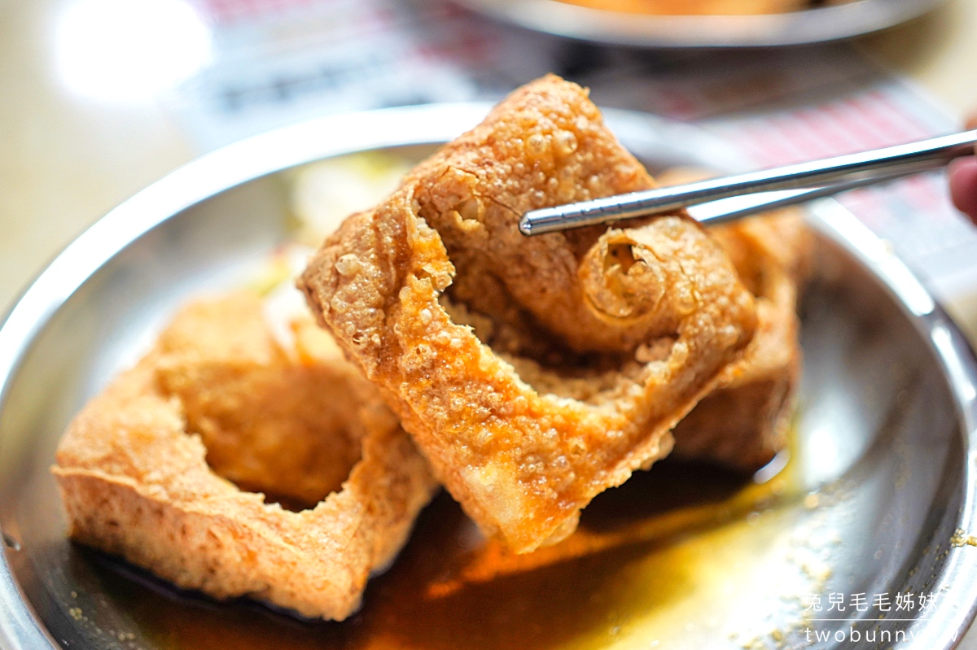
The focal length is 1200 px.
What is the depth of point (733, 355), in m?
0.17
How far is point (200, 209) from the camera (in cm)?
22.5
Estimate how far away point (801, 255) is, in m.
0.22
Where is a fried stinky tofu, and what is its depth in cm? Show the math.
Location: (529, 317)
Edges: (448, 146), (611, 485)
Span in pixels = √((611 - 448)² + (485 - 146)²) = 376 px
Real span ≈ 5.2 cm
Distance = focal length × real span / span in pixels = 1200 × 5.2 / 376 = 16.6 cm
